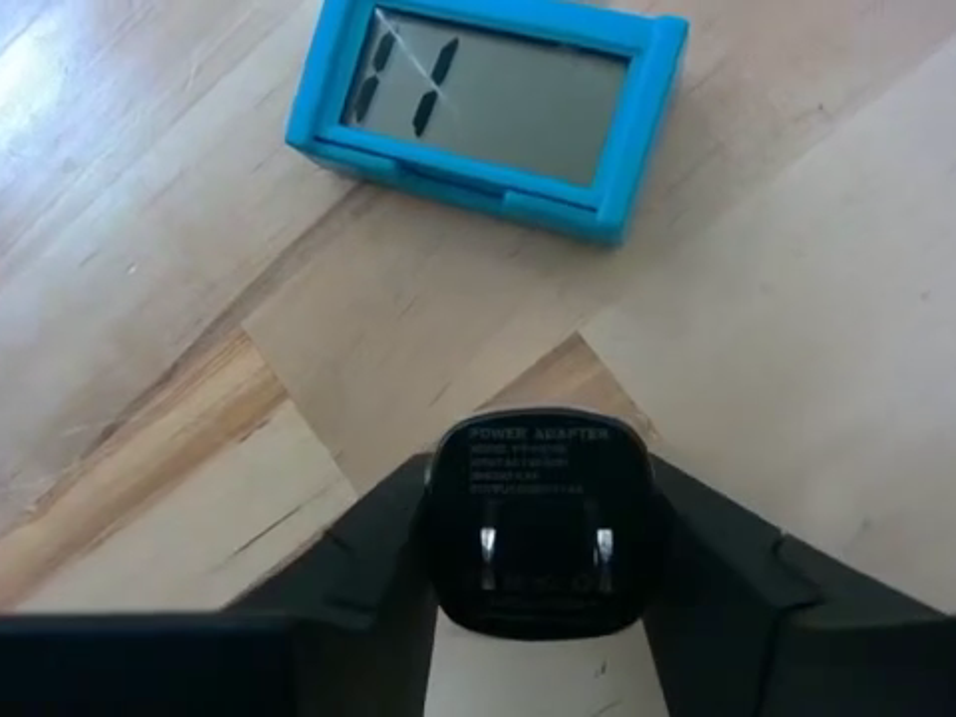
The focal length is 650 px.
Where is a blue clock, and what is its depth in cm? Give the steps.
Location: (482, 102)
Edge pixels: (314, 44), (654, 134)
Apparent size = √((654 − 314)² + (134 − 44)²) = 352 px
True size ≈ 5.8 cm
Distance from the camera = focal length × true size ÷ apparent size = 650 × 5.8 ÷ 352 = 10.7 cm
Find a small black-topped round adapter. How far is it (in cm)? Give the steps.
Location: (544, 504)
Edge pixels: (546, 409), (546, 638)
Apparent size = 638 − 409 = 229 px
True size ≈ 2.9 cm
Distance from the camera = focal length × true size ÷ apparent size = 650 × 2.9 ÷ 229 = 8.2 cm
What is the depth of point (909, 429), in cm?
10.3
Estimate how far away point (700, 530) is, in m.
0.08
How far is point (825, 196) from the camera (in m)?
0.11
